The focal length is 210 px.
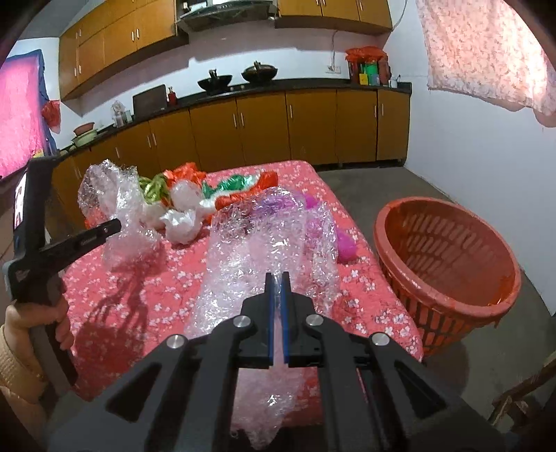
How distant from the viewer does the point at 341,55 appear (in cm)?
162.1

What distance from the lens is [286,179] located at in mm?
461

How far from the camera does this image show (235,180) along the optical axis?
0.37 m

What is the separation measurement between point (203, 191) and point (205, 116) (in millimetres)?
1411

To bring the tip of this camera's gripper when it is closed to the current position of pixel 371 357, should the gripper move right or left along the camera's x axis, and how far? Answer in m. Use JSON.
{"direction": "right", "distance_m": 0.032}

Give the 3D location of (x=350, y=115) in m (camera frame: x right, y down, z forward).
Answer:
(0.606, -0.914, 1.518)

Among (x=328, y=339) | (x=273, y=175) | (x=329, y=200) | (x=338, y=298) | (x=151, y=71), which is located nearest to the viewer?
(x=328, y=339)

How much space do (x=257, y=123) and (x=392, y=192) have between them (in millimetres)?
1155

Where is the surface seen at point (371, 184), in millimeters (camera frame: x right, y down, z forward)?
(737, -332, 1534)

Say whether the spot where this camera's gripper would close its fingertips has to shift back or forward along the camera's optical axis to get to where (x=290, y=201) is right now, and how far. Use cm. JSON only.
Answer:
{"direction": "forward", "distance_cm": 2.6}

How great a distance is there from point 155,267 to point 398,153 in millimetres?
2115

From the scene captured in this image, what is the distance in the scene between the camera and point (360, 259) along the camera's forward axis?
243 millimetres

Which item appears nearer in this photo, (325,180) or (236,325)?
(236,325)

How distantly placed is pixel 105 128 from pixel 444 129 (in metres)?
3.39

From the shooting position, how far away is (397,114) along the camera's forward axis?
1500mm

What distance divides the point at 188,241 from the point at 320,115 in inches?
62.55

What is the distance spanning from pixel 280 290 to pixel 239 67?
7.374 feet

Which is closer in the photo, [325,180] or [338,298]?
[338,298]

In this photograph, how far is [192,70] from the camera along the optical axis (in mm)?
1598

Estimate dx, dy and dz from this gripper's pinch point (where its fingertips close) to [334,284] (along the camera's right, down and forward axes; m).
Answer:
(0.036, 0.000, 0.001)

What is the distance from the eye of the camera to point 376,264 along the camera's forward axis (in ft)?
0.77

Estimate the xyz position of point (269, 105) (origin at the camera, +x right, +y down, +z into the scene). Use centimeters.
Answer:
(-5.7, -92.2, 144.5)

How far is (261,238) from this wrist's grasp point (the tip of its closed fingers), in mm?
34

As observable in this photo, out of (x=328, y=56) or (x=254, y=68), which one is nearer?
(x=254, y=68)

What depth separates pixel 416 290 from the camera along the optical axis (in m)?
0.19

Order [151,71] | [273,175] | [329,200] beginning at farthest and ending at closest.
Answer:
[151,71], [329,200], [273,175]

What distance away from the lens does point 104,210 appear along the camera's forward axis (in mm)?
228
